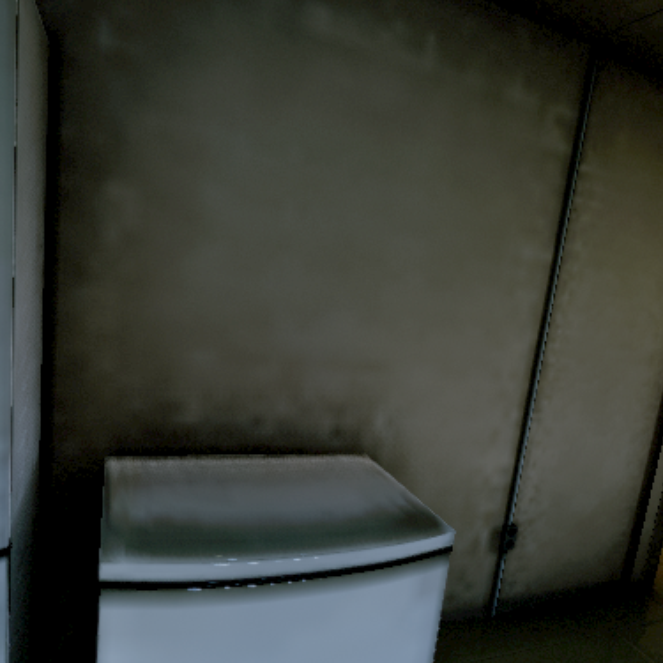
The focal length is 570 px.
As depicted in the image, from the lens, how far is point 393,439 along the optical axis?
246 centimetres

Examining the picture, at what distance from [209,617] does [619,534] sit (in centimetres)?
266

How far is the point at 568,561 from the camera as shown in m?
2.94

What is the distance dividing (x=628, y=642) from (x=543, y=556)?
1.95 ft

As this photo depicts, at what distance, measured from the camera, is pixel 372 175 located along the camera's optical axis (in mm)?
2274

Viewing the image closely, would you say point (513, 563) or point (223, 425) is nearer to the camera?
point (223, 425)

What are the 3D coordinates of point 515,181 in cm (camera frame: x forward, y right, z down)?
(249, 82, -65)

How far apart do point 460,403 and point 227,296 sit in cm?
115

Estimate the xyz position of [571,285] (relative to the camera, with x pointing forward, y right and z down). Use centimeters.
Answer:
(267, 118, -22)

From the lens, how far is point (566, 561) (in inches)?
115

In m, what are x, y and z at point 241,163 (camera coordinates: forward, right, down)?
(2.12, -0.30, -0.58)

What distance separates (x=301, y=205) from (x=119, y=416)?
3.30 feet

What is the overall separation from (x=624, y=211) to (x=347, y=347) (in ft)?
5.19

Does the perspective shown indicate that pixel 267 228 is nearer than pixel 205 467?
No

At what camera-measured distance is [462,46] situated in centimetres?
232

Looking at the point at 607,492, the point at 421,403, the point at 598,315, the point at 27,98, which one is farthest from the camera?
the point at 607,492

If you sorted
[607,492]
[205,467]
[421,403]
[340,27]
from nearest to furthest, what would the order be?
[205,467] < [340,27] < [421,403] < [607,492]

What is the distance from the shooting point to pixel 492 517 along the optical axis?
2711mm

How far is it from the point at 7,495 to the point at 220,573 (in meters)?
0.53

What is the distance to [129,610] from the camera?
4.34 ft

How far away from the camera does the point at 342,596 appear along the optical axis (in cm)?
145

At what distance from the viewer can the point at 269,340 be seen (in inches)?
87.8

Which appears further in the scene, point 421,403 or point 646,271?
point 646,271
